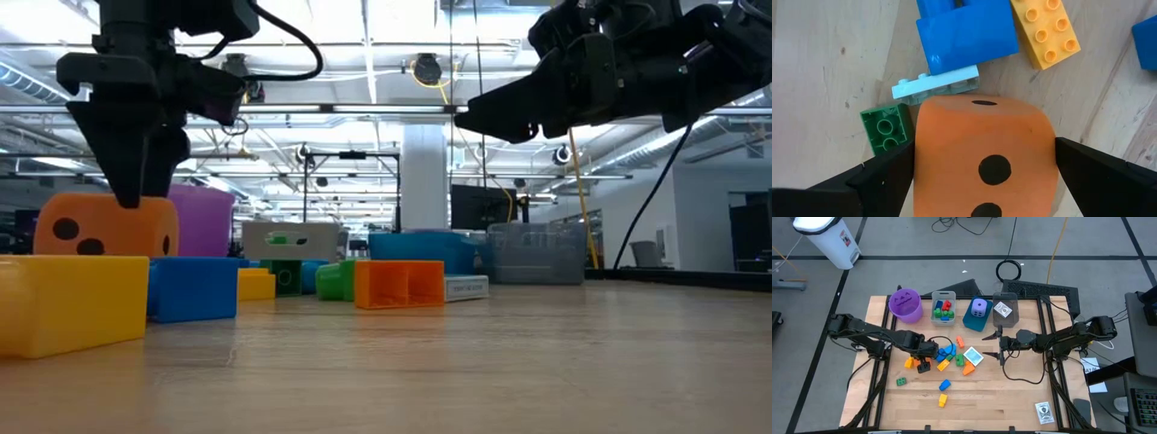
The up/down move of the end effector in its own frame that lines it up with the light blue plate at (935, 85) is 1.0 inches up.
Along the tool axis, the green brick at (885, 126) sits beyond the tool tip by 1.6 inches.
The light blue plate at (935, 85) lies ahead of the gripper tips, along the gripper axis, by 1.5 inches.
For alignment with the light blue plate at (935, 85), the direction of travel is left.
For alignment with the green brick at (885, 126), the direction of travel is left.
